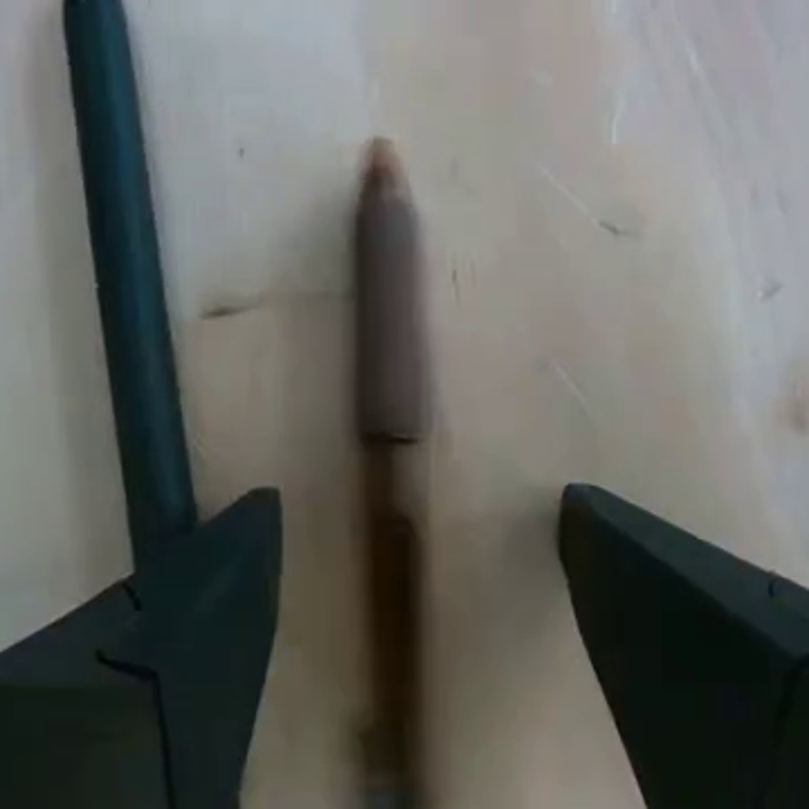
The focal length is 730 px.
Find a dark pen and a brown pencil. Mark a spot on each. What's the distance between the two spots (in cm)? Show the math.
Dark pen: at (133, 315), depth ~ 11.7 cm
Brown pencil: at (389, 338), depth ~ 11.7 cm
Offset in the image plane ~ 4.1 cm
Depth offset = 11.7 - 11.7 = 0.0 cm
Total distance = sqrt(offset in the image plane**2 + depth offset**2) = sqrt(4.1**2 + 0.0**2) = 4.1 cm
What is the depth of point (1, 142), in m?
0.13
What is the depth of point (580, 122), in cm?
12.0
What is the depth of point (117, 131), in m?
0.12
